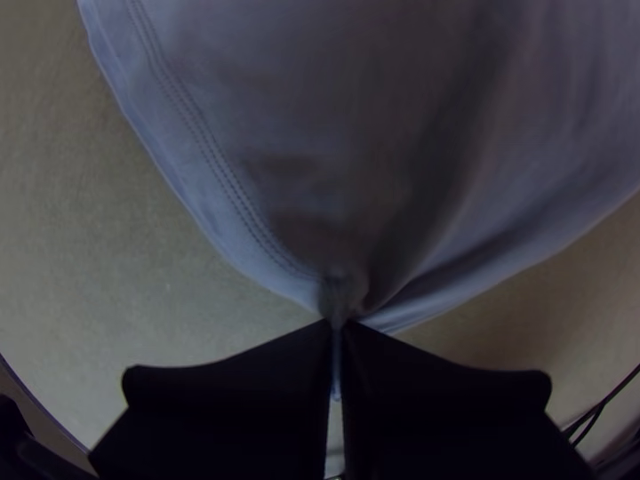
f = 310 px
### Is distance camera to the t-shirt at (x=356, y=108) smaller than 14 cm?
yes

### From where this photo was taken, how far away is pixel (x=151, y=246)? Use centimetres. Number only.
11.0

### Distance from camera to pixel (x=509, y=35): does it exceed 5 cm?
yes

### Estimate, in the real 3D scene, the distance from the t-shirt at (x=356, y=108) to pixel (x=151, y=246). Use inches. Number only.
3.6

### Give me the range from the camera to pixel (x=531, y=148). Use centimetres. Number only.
9.1

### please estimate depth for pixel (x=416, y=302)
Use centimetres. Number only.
11.3

